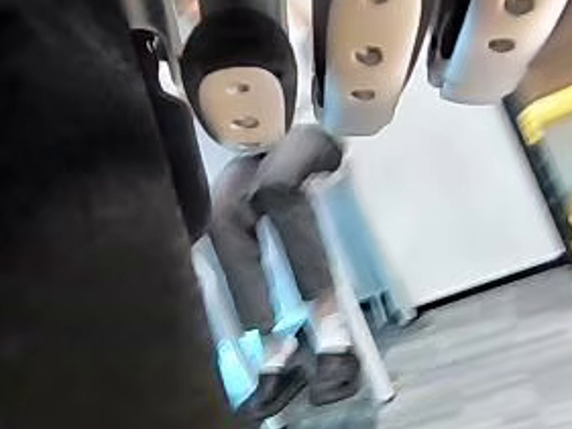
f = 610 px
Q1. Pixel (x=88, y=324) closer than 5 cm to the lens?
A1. no

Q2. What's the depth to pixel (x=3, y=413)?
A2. Around 7.3 cm.

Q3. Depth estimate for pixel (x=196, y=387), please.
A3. I'd say 9.6 cm.

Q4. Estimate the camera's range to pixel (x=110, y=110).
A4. The depth is 8.4 cm.

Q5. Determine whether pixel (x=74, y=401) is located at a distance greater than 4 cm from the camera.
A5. yes

